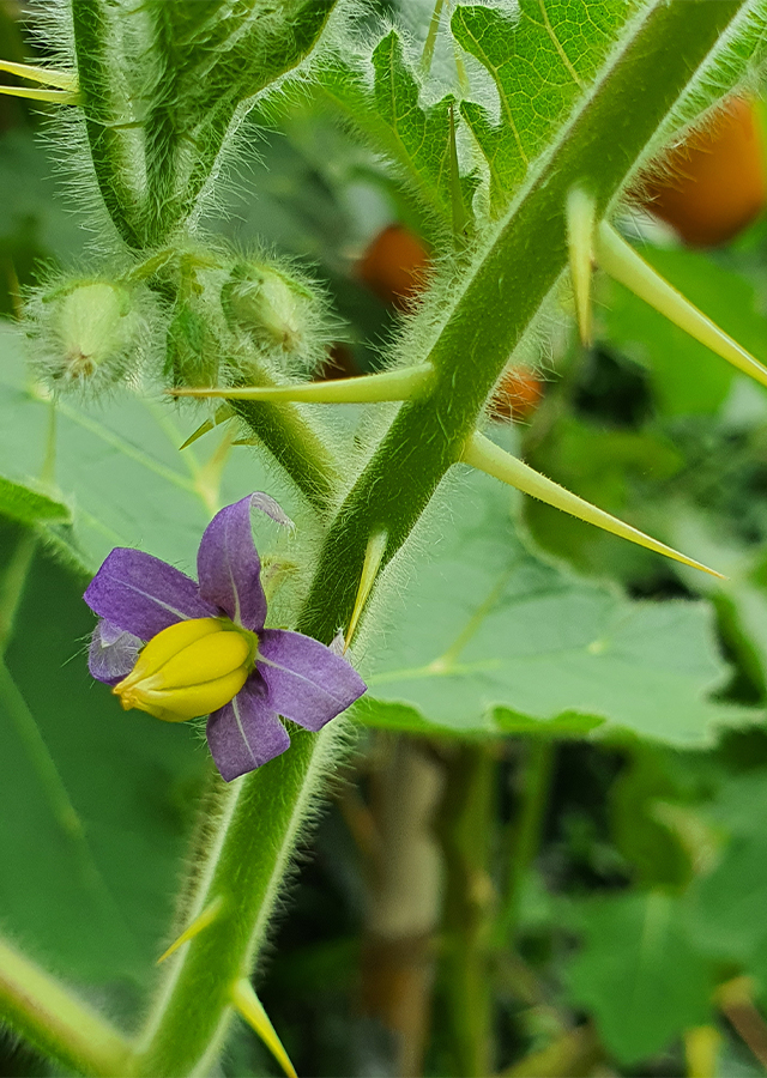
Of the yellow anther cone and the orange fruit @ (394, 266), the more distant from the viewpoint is the orange fruit.
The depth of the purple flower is 0.092 metres.
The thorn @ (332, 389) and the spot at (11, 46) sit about 0.142 metres from each other.
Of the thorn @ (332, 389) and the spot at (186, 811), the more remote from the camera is the spot at (186, 811).
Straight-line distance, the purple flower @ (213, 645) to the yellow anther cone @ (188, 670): 0.002 metres.
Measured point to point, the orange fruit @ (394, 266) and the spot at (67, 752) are 0.102 metres apart.
